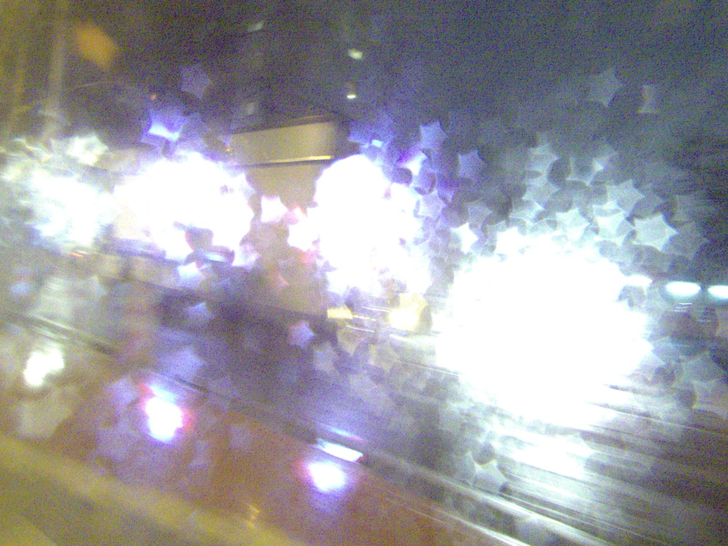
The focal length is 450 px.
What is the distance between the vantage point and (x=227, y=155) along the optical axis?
451 inches

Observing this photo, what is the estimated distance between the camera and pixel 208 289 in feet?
32.4

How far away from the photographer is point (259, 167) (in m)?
10.9

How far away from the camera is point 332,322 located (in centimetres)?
1002

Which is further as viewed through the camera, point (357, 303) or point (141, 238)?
point (141, 238)

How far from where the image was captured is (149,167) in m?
13.9

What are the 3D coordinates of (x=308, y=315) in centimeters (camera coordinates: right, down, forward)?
(-121, 90, 972)

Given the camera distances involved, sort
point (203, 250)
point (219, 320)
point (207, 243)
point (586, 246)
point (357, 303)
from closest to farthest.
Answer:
point (219, 320)
point (203, 250)
point (357, 303)
point (207, 243)
point (586, 246)

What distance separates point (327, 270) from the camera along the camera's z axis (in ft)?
33.1

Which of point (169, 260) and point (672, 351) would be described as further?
point (672, 351)

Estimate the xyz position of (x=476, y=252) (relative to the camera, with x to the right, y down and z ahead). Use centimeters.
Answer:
(419, -74, 1687)

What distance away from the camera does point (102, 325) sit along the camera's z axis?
6.43m

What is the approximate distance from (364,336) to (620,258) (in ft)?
241

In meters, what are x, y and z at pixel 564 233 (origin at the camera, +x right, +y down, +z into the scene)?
(28.34, -5.37, 63.96)

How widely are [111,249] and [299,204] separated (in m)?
5.80

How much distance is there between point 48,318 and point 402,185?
8391 mm

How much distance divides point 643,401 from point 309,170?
7.46 metres

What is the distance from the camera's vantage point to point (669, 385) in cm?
882

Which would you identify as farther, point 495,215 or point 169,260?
point 495,215

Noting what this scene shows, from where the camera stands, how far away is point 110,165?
15.1 metres

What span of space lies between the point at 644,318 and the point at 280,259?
32772mm

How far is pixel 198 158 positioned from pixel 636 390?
11.5 m

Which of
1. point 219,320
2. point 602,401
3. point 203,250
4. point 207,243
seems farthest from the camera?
point 207,243
